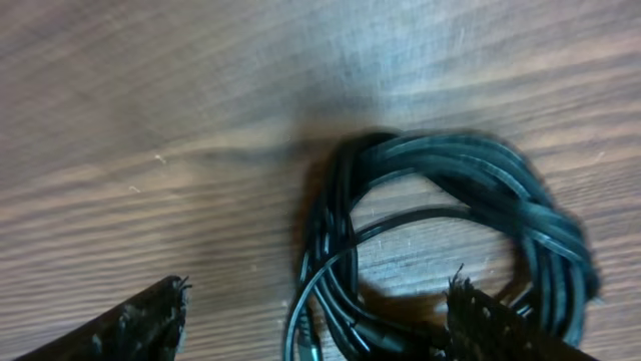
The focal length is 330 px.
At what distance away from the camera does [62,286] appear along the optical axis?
0.16 metres

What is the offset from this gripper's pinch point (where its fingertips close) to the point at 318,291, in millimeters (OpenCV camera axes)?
(0, 15, 48)

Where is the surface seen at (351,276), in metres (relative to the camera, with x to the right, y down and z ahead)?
(0.013, 0.042, 0.144)

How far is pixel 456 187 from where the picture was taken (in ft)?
0.44

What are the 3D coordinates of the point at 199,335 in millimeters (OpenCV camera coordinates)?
(-61, 78, 163)

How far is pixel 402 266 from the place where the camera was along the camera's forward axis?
149 millimetres

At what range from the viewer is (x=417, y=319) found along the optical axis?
0.15 meters

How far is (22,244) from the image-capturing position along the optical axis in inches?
6.24

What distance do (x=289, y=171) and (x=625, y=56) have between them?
14.2 centimetres

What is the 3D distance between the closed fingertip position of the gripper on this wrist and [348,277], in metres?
0.05

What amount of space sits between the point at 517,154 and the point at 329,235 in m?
0.09

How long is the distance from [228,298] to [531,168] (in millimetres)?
149

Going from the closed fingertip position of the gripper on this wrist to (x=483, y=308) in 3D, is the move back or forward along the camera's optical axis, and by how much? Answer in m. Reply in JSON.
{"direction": "back", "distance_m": 0.019}

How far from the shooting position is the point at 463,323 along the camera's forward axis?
0.283 ft

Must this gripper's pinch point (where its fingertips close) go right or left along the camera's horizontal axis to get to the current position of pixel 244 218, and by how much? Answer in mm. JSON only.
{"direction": "left", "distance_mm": 34}

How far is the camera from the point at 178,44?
13.6 centimetres

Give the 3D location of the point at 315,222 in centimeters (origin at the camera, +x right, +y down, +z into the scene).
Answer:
(-0.2, 1.8, 14.1)

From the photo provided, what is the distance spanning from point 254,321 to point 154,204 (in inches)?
2.92

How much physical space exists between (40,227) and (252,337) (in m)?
0.12

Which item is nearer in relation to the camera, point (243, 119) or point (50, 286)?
point (243, 119)

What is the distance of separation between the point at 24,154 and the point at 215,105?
95 mm

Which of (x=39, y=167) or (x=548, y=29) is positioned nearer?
(x=548, y=29)

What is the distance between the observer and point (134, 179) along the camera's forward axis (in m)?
0.15

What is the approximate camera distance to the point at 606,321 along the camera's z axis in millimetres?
149

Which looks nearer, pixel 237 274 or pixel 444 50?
pixel 444 50
